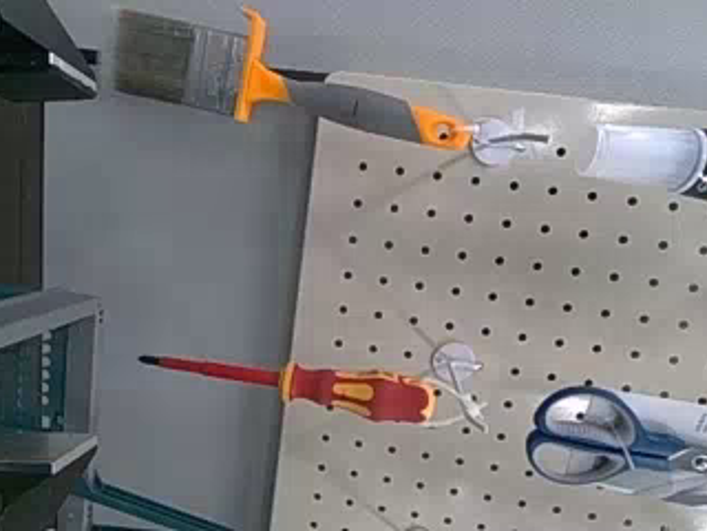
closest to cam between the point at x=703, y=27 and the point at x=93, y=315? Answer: The point at x=93, y=315 is closer.
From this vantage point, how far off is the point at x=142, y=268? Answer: About 43.8 centimeters from the camera.
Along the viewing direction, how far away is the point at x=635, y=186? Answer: It's 36.7 centimeters away.
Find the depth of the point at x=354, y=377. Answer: About 31.2 centimeters from the camera.
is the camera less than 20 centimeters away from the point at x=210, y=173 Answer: No.
